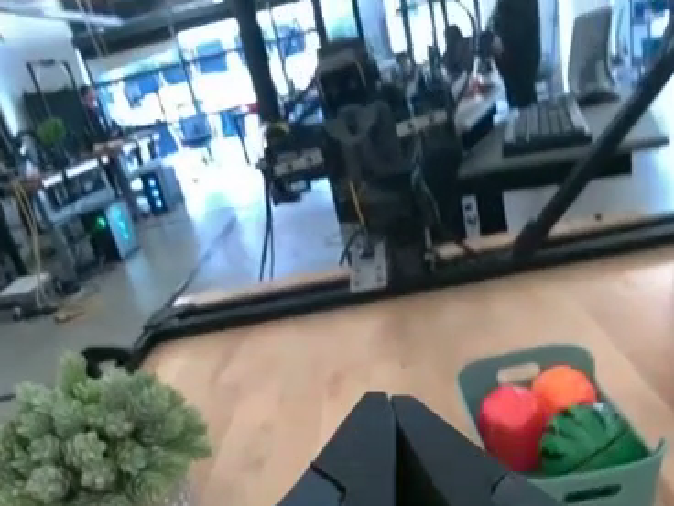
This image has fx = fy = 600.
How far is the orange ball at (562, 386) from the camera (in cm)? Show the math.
Actual span ≈ 3.8 cm
Opposite edges: (537, 394), (588, 380)
Span in pixels = sqrt((588 - 537)^2 + (394 - 380)^2) = 53 px
Depth = focal length * actual span / span in pixels = 600 * 3.8 / 53 = 43.0 cm
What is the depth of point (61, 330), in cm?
372.3
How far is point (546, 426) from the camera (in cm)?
40.2
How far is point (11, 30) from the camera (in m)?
4.709
